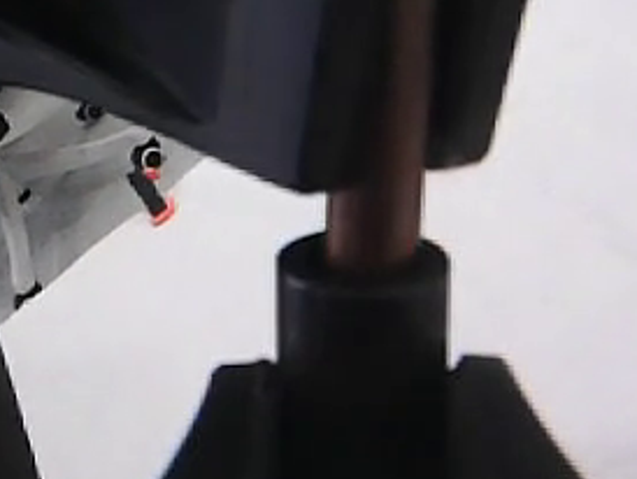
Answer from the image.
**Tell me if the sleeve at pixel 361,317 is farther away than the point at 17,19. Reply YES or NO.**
NO

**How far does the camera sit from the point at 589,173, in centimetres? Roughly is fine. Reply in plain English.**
In this image, the depth of the point at 589,173 is roughly 58 cm.

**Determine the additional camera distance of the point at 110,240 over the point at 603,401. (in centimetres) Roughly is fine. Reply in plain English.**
The camera's distance to the point at 110,240 is greater than its distance to the point at 603,401 by 30 cm.

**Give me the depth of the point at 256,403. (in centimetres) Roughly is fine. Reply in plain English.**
Looking through the camera, the point at 256,403 is about 11 cm away.

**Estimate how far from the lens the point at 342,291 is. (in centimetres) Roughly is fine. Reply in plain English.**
By my estimate, the point at 342,291 is 11 cm from the camera.

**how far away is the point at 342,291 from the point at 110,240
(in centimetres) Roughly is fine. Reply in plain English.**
Straight-line distance, the point at 110,240 to the point at 342,291: 70 cm.

